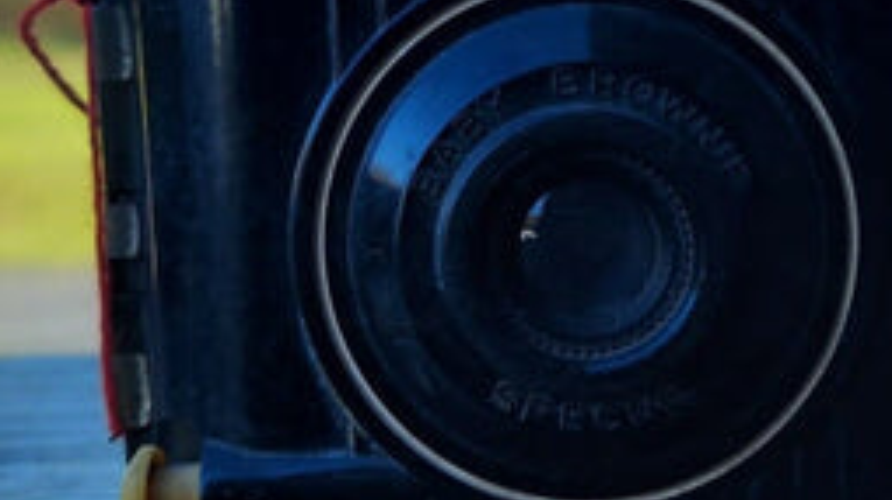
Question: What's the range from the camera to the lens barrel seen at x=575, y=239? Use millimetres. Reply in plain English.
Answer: From the lens, the lens barrel seen at x=575, y=239 is about 271 millimetres away.

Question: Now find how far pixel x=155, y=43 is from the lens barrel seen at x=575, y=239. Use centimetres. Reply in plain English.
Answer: The 3D distance between the lens barrel seen at x=575, y=239 and pixel x=155, y=43 comes to 4.4 centimetres.

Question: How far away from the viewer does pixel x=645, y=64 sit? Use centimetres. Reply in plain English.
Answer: Pixel x=645, y=64 sits 26.9 centimetres from the camera.

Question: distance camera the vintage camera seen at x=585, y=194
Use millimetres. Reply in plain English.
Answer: Measured from the camera, the vintage camera seen at x=585, y=194 is 270 millimetres away.

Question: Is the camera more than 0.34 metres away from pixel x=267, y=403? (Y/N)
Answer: N

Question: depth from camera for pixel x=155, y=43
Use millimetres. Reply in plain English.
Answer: The depth of pixel x=155, y=43 is 274 millimetres.

